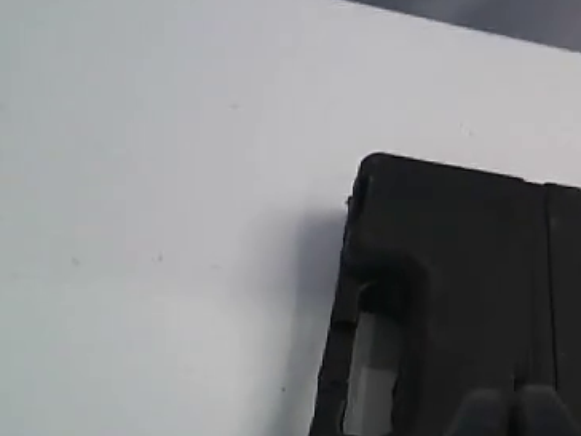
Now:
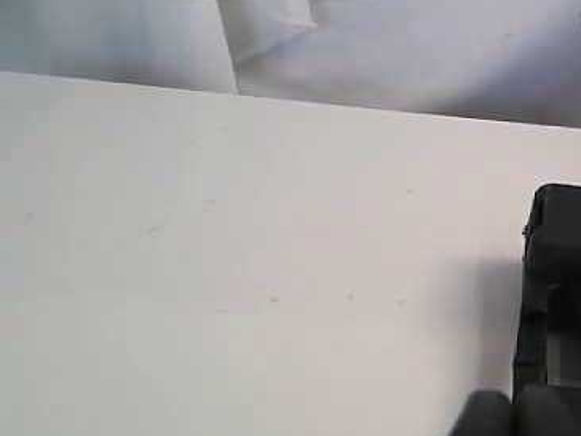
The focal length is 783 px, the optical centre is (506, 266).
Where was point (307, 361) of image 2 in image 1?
[110, 346]
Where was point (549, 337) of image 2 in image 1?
[362, 320]
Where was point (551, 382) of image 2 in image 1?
[358, 372]
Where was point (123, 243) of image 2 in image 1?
out of view
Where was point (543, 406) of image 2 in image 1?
on the gripper
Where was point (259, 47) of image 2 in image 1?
out of view
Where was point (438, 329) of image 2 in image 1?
[251, 305]
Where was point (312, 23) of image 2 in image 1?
out of view
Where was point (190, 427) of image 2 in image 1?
out of view
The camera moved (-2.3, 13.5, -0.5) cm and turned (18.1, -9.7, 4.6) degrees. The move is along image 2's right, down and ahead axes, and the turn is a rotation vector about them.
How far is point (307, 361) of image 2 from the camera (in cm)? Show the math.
Match in image 1: (110, 346)
Lens distortion: small
Without the rotation = (110, 346) rotated by (-18.1, 9.7, -4.6) degrees = (256, 627)
Shift in y = 627 - 361 = 266 px
Pixels from centre = 627 - 266 = 361 px
Depth = (focal length × move down - pixels from centre × move ahead) / shift = (783 × 13.5 - 361 × (-0.5)) / 266 = (10570.5 - (-180.5)) / 266 = 10751 / 266 = 40.4 cm
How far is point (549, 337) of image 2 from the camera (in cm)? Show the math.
Match in image 1: (362, 320)
Lens distortion: small
Without the rotation = (362, 320) rotated by (-18.1, 9.7, -4.6) degrees = (507, 587)
Shift in y = 587 - 337 = 250 px
Pixels from centre = 587 - 266 = 321 px
Depth = (focal length × move down - pixels from centre × move ahead) / shift = (783 × 13.5 - 321 × (-0.5)) / 250 = (10570.5 - (-160.5)) / 250 = 10731 / 250 = 42.9 cm
